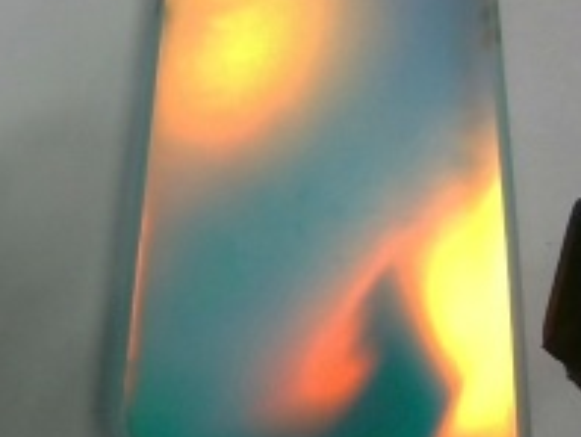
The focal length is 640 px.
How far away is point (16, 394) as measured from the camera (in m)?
0.119

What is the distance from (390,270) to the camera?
136mm

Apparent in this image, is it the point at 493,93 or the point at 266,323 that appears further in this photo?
the point at 493,93

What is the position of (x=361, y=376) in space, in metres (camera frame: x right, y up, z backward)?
(0.013, -0.030, -0.128)

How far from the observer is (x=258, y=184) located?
0.452 feet

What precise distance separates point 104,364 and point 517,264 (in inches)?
3.37

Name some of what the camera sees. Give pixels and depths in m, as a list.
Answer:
- iridescent orange-teal phone case (319,163): 0.141 m

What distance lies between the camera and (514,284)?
0.454ft

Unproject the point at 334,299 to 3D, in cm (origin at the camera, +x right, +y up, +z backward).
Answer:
(0.8, -1.6, -13.2)

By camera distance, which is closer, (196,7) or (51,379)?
(51,379)

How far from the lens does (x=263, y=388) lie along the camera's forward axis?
12.6 centimetres

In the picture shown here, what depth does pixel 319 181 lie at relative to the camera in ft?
0.459

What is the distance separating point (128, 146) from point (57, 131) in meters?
0.016

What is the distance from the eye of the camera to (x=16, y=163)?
13.2 centimetres

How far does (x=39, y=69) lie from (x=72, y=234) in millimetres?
41

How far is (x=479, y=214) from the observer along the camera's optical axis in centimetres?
14.1

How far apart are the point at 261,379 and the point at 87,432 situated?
35mm
